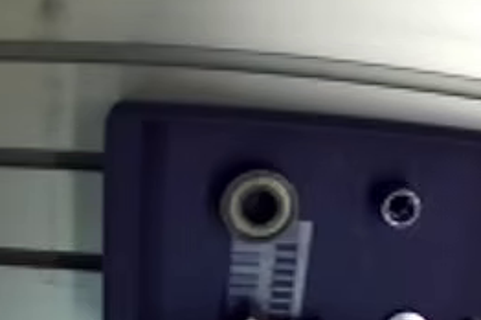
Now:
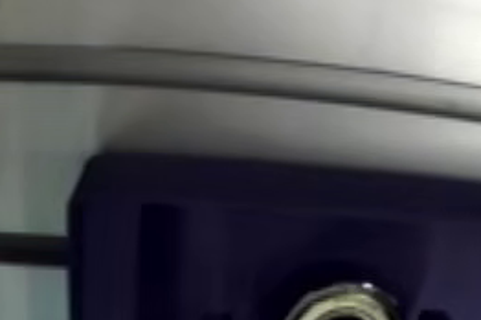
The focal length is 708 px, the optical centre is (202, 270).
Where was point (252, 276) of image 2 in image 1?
[207, 173]
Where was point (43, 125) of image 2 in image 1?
[87, 87]
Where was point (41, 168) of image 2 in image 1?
[85, 111]
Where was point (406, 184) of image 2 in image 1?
[293, 115]
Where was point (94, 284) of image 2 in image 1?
[117, 166]
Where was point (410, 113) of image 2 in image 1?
[296, 76]
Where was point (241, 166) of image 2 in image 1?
[198, 107]
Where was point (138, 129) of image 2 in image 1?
[141, 88]
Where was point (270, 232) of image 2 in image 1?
[216, 146]
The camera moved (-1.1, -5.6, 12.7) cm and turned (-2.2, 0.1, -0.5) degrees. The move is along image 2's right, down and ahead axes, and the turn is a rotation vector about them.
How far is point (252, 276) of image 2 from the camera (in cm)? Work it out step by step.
Same point in image 1: (207, 173)
Lens distortion: small
With the camera's turn undone = (207, 173) rotated by (2.2, -0.1, 0.5) degrees = (207, 145)
Disparity in y = 145 - 276 = -131 px
Pixels from centre = 145 - 270 = -125 px
Depth = (focal length * move down - pixels from centre * move ahead) / disparity = (708 * (-5.6) - (-125) * 12.7) / (-131) = (-3964.8 - (-1587.5)) / (-131) = -2377.3 / (-131) = 18.1 cm
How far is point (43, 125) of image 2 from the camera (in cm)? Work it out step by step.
Same point in image 1: (87, 87)
Lens distortion: too large to triangulate
Depth ≈ 16.8 cm
